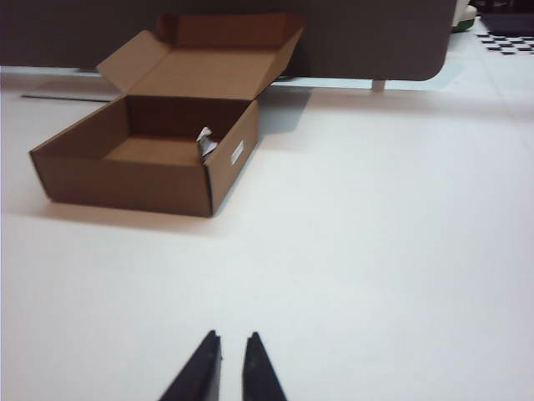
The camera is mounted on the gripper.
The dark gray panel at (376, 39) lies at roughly 63.9 cm from the camera.
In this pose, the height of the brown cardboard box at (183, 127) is 12.0 cm.
